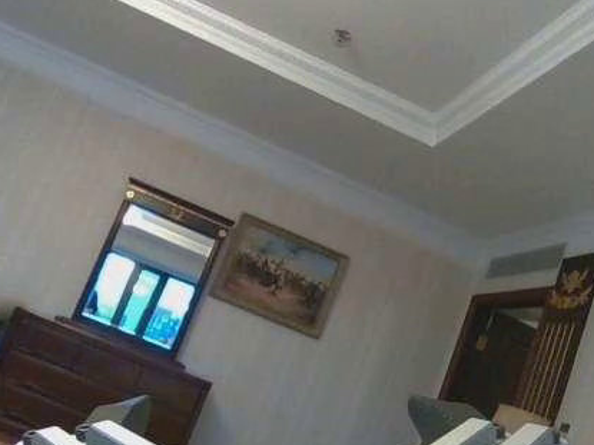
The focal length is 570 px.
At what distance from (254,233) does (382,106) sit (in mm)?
1239

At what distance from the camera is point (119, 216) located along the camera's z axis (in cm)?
355.1

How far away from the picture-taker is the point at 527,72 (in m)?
2.420

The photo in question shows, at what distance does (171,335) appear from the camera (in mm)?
3509

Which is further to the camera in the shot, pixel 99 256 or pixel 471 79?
pixel 99 256

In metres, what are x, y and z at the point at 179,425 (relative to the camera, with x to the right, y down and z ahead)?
(-0.648, 1.124, 2.994)

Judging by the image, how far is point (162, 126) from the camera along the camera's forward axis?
3781 millimetres

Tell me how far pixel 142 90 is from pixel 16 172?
968 millimetres

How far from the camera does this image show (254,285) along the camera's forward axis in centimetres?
373.1

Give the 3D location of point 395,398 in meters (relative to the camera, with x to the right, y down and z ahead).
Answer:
(0.674, 1.207, 3.831)

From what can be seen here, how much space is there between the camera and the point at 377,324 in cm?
390.2

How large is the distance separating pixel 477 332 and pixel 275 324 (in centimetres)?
140.3

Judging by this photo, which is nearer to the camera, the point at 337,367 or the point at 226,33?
the point at 226,33

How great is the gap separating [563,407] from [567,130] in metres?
1.315

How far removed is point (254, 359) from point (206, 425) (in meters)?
0.520

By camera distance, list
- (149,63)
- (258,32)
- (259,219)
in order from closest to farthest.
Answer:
(258,32) < (149,63) < (259,219)

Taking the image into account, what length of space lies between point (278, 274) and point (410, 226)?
102.2cm

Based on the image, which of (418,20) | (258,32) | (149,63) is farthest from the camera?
(149,63)

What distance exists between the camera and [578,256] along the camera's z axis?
3.174 metres

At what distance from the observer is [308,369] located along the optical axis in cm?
372.0

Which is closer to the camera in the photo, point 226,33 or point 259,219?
point 226,33

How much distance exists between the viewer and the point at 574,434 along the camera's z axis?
8.649 feet

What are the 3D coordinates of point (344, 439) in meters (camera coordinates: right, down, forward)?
(0.317, 1.456, 3.691)
